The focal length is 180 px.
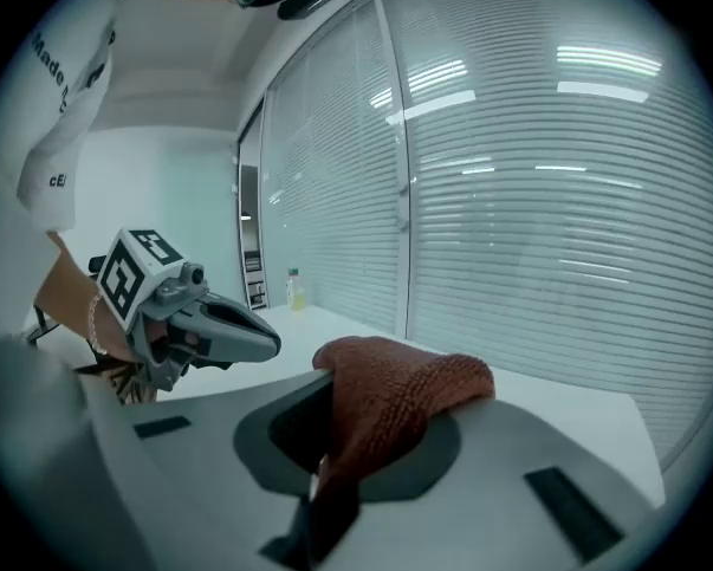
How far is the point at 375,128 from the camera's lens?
0.474 m

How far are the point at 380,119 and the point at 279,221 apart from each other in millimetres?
758

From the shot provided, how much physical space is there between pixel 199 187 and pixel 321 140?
1689 millimetres

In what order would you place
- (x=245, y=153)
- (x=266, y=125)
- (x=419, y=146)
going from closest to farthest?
1. (x=419, y=146)
2. (x=266, y=125)
3. (x=245, y=153)

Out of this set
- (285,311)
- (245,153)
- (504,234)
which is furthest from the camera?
(245,153)

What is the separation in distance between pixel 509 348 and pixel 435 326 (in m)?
0.204

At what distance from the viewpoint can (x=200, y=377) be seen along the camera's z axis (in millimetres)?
322

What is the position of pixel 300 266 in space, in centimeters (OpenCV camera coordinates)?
(-29.1, -9.9, 90.5)

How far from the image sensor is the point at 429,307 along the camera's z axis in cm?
49.1

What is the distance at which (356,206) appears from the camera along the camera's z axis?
599 millimetres

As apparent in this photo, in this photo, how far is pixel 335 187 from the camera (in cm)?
64.7

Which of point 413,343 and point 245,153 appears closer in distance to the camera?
point 413,343

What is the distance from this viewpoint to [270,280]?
3.929ft

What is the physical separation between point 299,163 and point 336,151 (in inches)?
10.62

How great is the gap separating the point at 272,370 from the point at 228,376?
0.110m

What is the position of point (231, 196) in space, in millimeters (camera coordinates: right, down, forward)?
(-1375, -976, 1597)

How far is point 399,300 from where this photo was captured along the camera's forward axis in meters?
0.518

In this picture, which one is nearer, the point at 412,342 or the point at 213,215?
the point at 412,342

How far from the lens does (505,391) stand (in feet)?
0.920

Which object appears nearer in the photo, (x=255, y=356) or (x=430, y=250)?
(x=255, y=356)

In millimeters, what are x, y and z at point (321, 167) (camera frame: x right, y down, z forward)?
(-151, -509, 676)

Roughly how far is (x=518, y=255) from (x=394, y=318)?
393mm

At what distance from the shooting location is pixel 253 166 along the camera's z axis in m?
1.756
